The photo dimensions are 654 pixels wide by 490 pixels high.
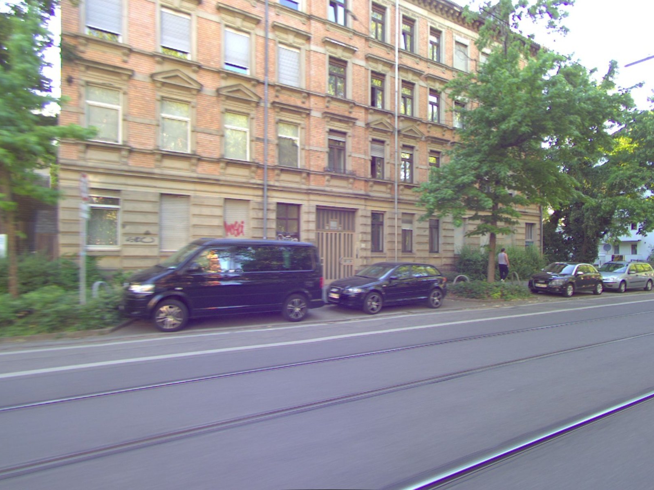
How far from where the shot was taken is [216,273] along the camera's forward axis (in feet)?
29.8

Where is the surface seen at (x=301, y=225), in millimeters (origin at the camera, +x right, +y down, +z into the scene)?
(-1160, -860, 18032)

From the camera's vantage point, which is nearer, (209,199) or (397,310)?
(397,310)

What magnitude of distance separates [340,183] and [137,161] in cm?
863

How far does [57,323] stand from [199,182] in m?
8.60

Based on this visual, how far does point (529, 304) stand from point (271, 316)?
325 inches

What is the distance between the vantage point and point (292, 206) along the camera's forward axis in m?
19.0

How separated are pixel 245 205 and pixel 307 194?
2866 millimetres

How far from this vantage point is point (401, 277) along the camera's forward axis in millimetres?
12326

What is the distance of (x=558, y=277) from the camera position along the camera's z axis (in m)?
17.1

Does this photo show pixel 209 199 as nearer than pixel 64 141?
No

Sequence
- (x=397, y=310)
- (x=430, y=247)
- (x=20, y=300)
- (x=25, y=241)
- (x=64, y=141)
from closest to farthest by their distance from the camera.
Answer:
1. (x=20, y=300)
2. (x=397, y=310)
3. (x=64, y=141)
4. (x=25, y=241)
5. (x=430, y=247)

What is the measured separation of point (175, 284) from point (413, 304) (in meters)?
7.33

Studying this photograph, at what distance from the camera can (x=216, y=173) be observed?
52.4 feet

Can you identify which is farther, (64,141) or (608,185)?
(608,185)

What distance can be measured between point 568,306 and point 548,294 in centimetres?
522

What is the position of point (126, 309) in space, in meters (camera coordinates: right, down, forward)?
(-4.35, 1.34, 8.75)

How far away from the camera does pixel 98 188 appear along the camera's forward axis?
556 inches

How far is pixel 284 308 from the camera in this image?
10110mm

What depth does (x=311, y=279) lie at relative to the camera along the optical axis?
34.3 ft

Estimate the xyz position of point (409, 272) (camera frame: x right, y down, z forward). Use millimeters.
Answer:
(2574, 817, 12529)

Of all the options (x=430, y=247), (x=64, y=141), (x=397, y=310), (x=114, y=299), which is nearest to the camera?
(x=114, y=299)

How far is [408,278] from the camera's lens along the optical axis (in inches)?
488
